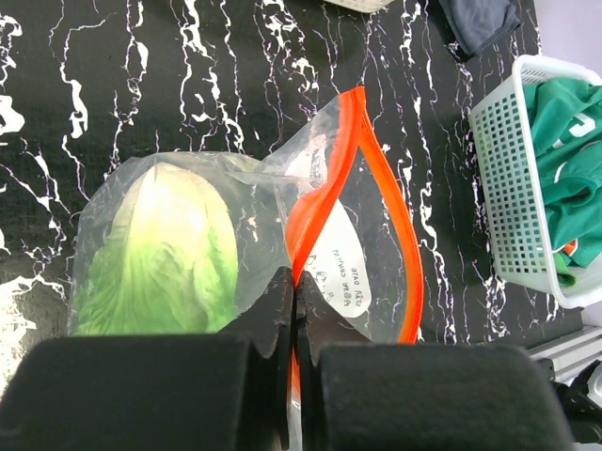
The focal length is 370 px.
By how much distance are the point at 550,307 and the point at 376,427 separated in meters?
0.760

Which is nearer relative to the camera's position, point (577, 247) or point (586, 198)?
point (586, 198)

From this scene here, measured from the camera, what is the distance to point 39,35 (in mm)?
311

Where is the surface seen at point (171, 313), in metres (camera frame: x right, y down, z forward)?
(-0.090, 0.058, 0.250)

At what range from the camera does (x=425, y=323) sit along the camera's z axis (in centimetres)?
48.9

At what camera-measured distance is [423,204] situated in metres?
0.514

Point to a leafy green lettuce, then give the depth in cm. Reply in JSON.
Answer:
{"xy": [162, 251], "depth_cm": 26.1}

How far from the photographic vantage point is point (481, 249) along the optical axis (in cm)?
56.4

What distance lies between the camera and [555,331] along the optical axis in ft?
2.145

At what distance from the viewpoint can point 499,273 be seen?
0.568m

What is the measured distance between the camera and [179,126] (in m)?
0.360

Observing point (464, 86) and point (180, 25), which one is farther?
point (464, 86)

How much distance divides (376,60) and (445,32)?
17.6 cm

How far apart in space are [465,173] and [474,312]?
212mm

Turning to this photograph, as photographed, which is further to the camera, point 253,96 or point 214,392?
point 253,96

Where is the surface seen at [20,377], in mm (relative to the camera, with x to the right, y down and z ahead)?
(-25, 13, 32)

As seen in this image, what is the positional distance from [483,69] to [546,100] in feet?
0.507

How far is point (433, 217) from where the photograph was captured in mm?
520
